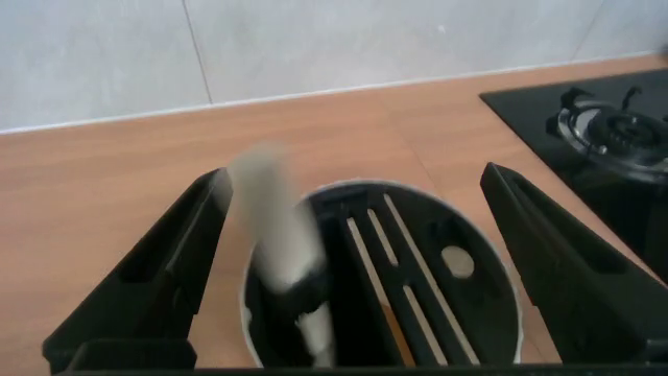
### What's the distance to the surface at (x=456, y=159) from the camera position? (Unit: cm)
About 54.6 cm.

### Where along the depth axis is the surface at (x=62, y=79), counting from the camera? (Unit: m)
About 0.528 m.

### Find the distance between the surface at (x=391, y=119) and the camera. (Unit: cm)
About 61.3 cm.

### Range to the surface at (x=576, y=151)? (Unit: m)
About 0.570 m.

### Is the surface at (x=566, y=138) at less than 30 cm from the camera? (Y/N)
N.

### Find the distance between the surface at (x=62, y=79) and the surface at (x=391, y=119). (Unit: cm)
About 53.9 cm.

